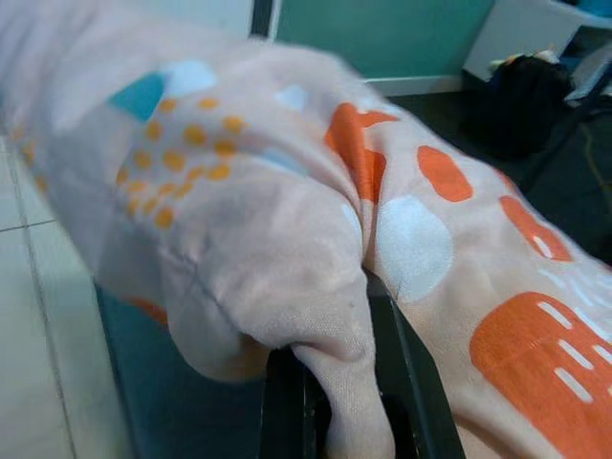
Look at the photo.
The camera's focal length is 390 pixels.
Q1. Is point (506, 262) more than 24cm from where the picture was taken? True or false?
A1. false

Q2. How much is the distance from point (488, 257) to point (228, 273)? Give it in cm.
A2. 8.3

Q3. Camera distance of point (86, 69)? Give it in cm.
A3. 16.0

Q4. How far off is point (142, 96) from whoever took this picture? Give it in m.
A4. 0.131

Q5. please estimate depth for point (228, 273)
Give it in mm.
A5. 76

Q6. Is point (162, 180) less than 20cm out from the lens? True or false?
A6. true

